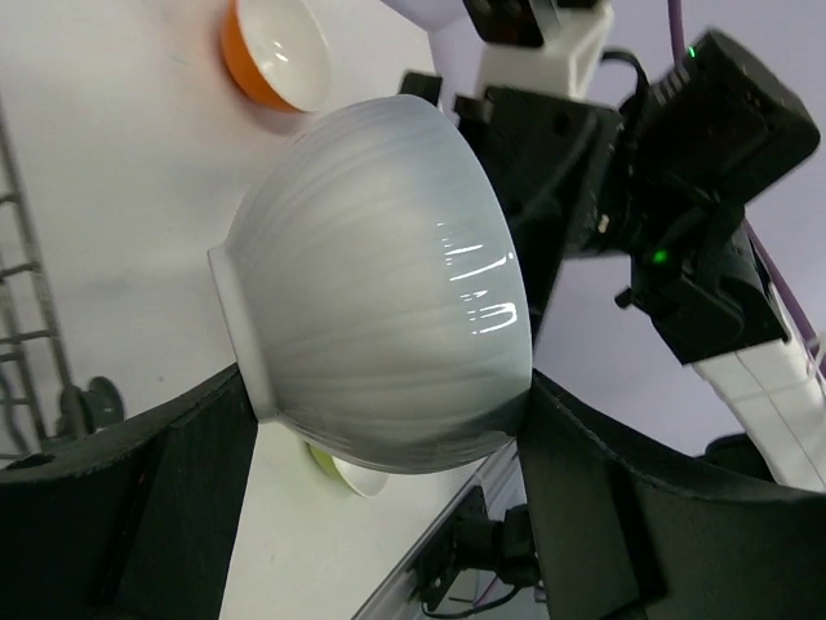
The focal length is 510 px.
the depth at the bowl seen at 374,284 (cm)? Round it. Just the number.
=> 11
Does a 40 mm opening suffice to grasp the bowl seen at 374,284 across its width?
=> Nope
